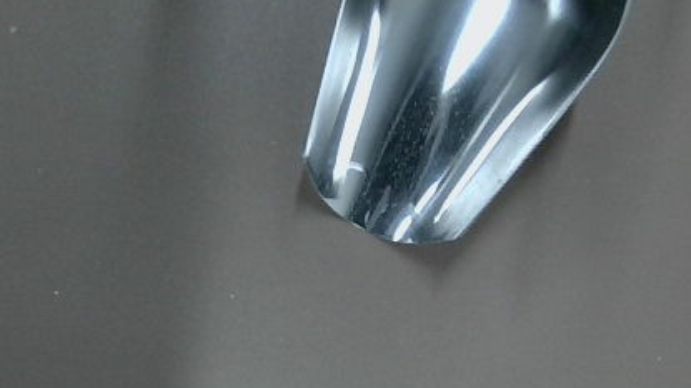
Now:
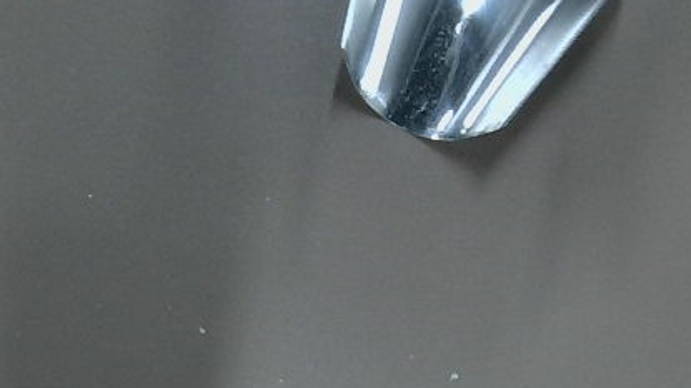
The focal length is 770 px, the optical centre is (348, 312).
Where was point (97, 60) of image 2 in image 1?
[64, 161]
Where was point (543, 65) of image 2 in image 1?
[498, 179]
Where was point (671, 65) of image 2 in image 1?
[622, 170]
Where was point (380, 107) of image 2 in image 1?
[342, 209]
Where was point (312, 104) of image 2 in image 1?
[276, 205]
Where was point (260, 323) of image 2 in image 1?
out of view
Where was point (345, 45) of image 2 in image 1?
[309, 152]
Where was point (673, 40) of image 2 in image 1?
[623, 147]
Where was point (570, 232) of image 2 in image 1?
[526, 328]
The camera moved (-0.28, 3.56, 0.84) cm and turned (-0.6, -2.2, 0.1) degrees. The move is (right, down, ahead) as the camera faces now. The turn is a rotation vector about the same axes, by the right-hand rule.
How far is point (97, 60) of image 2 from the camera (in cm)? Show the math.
In image 1: (64, 161)
Lens distortion: small
Without the rotation = (64, 161) rotated by (0.6, 2.2, -0.1) degrees = (96, 155)
Parallax in y = 155 - 60 = 95 px
Pixels from centre = 155 - 312 = -157 px
Depth = (focal length * move down - pixels from centre * move ahead) / parallax = (770 * 3.56 - (-157) * 0.84) / 95 = (2741.2 - (-131.88)) / 95 = 2873.08 / 95 = 30.2 cm
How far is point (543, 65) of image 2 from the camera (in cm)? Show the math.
In image 1: (498, 179)
Lens distortion: small
Without the rotation = (498, 179) rotated by (0.6, 2.2, -0.1) degrees = (529, 169)
Parallax in y = 169 - 65 = 104 px
Pixels from centre = 169 - 312 = -143 px
Depth = (focal length * move down - pixels from centre * move ahead) / parallax = (770 * 3.56 - (-143) * 0.84) / 104 = (2741.2 - (-120.12)) / 104 = 2861.32 / 104 = 27.5 cm
